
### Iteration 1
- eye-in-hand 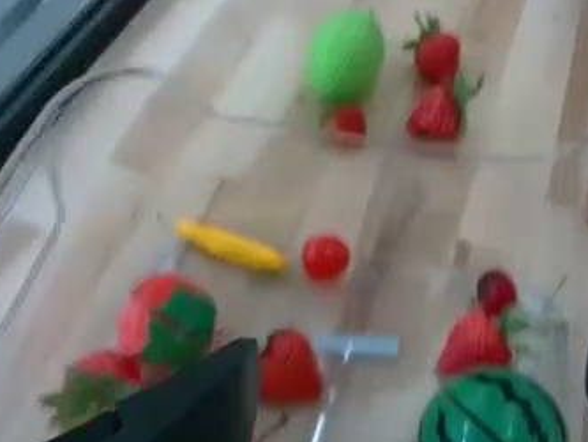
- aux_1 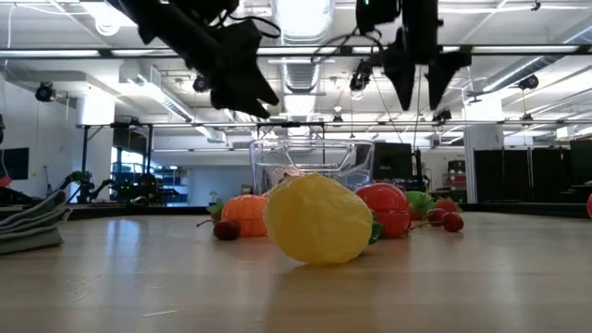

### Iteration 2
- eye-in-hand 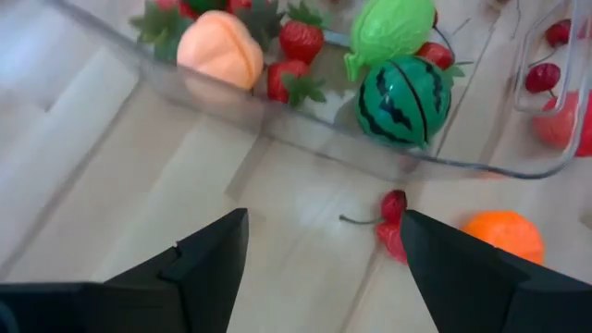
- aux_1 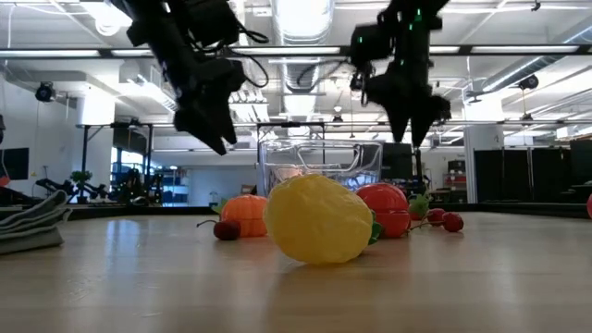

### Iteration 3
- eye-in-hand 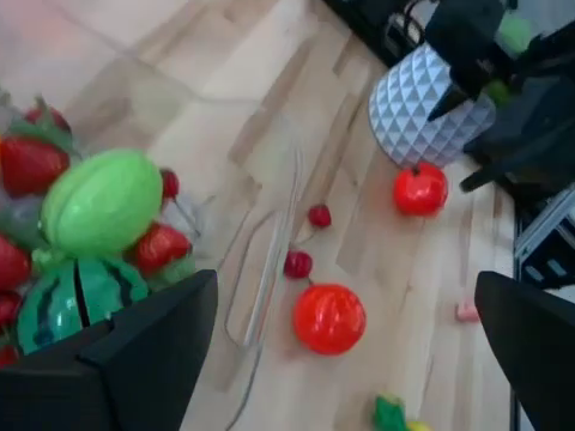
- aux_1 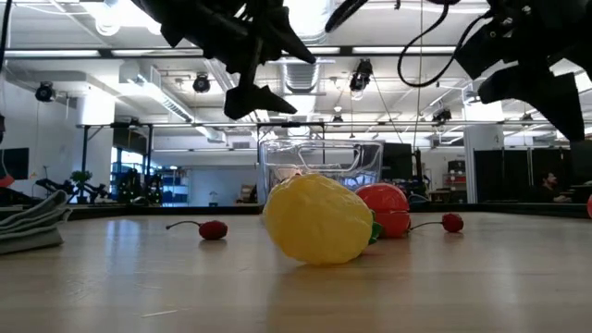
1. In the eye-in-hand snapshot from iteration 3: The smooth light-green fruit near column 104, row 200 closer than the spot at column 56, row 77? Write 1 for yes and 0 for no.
1
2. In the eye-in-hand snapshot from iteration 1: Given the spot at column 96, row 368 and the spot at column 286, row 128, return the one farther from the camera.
spot at column 286, row 128
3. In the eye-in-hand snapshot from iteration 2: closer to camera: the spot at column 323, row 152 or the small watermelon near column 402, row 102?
small watermelon near column 402, row 102
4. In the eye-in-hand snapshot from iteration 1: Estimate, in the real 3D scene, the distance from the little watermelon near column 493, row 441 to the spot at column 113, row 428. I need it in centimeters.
16.8
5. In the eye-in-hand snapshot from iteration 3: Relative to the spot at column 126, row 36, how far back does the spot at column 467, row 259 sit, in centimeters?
15.7
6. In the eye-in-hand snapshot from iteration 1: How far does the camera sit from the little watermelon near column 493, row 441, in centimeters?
19.8
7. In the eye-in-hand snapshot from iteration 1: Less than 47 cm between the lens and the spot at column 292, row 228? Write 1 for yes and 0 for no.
1
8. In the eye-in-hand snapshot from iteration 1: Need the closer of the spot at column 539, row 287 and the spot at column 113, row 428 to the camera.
spot at column 113, row 428
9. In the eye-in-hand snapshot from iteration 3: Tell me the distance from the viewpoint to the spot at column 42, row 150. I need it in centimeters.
21.6
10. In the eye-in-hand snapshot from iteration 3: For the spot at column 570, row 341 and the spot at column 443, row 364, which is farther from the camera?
spot at column 443, row 364
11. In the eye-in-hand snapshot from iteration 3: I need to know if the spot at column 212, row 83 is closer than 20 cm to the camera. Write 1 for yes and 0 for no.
0
